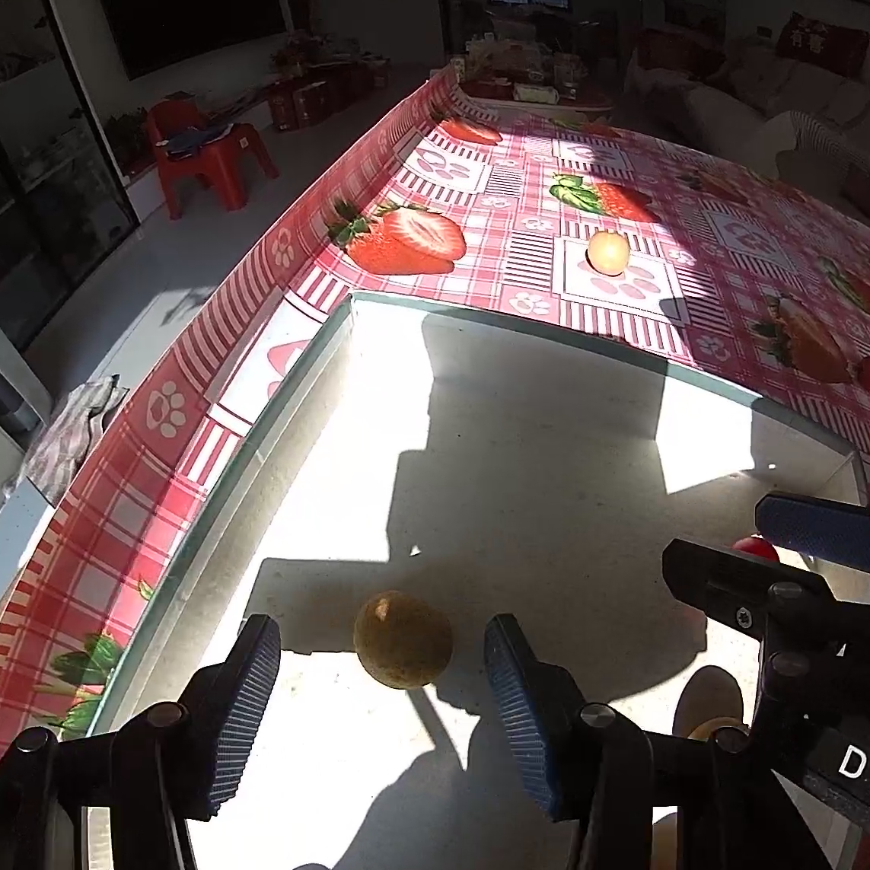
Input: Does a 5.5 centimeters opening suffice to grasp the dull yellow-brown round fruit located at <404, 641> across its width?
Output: yes
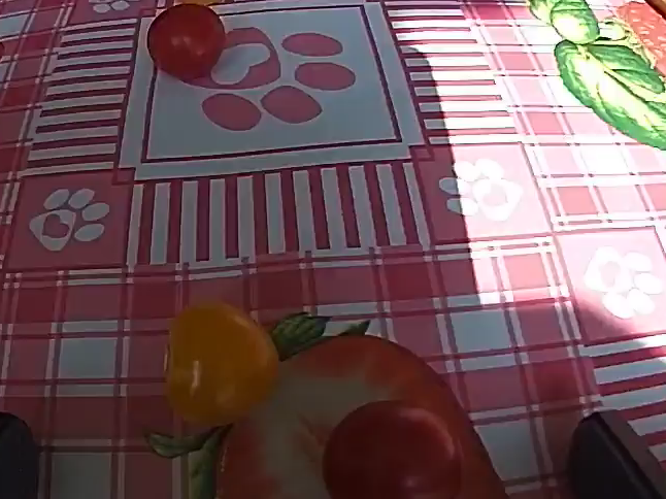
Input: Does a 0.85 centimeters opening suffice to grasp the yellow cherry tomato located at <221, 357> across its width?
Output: no
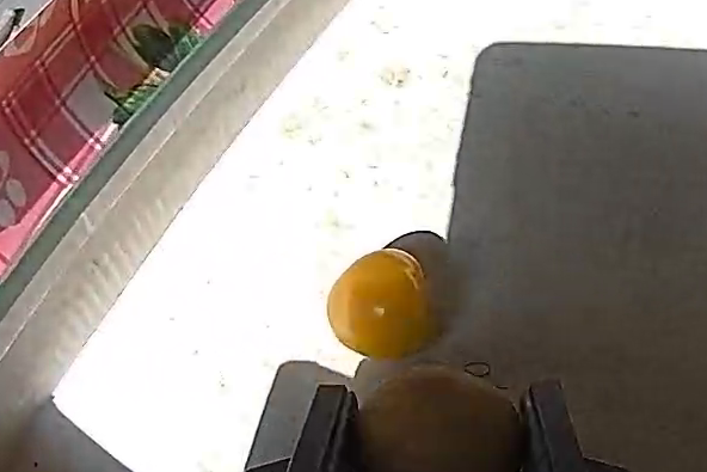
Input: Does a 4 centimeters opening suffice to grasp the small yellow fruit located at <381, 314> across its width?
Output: yes
